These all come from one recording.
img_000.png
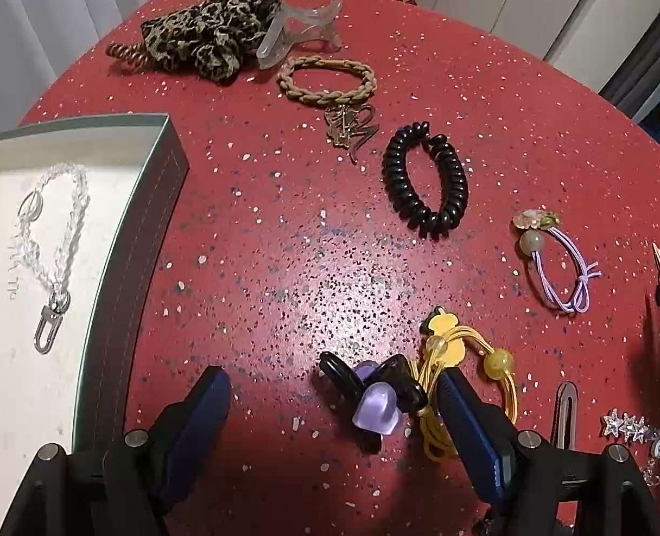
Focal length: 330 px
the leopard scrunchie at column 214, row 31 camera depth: 0.159 m
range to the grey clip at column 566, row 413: 0.122 m
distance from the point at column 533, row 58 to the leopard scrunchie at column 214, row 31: 0.298 m
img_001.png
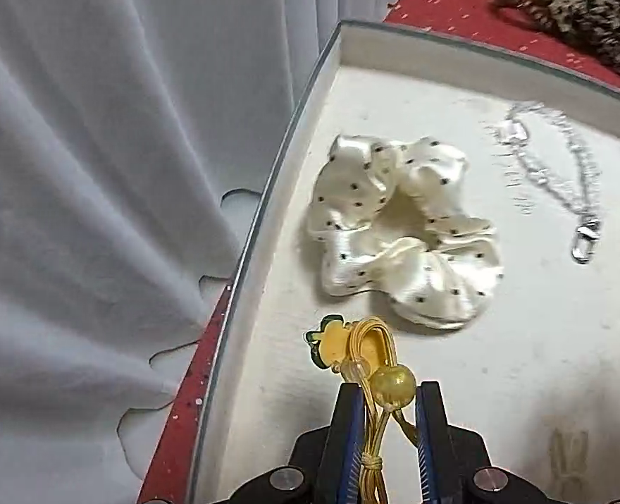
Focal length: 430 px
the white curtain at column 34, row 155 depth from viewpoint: 0.280 m
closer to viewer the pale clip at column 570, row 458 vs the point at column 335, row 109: the pale clip at column 570, row 458
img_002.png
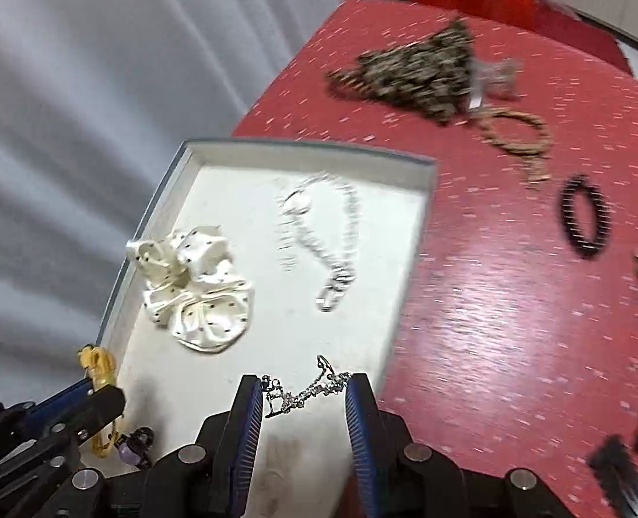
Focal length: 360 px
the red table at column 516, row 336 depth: 0.199 m
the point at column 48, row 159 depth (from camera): 0.353 m
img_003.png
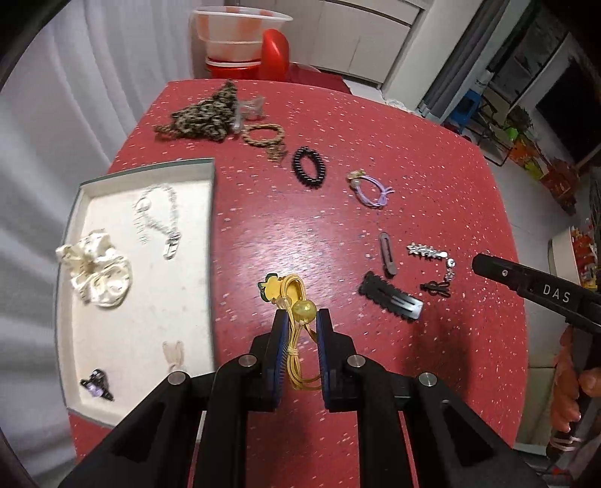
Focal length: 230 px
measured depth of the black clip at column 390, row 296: 0.245 m
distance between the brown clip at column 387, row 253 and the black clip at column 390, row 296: 0.052 m
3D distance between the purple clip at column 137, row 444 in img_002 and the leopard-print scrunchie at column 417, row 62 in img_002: 0.374 m
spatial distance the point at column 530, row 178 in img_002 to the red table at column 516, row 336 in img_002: 0.122 m
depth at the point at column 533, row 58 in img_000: 0.246 m
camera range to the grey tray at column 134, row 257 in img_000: 0.113 m
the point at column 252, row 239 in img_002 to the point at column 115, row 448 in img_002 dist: 0.208 m
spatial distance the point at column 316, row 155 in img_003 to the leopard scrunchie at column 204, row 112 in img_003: 0.176 m
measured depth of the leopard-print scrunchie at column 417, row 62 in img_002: 0.264 m
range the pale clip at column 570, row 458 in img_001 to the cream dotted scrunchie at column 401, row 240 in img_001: 0.132 m
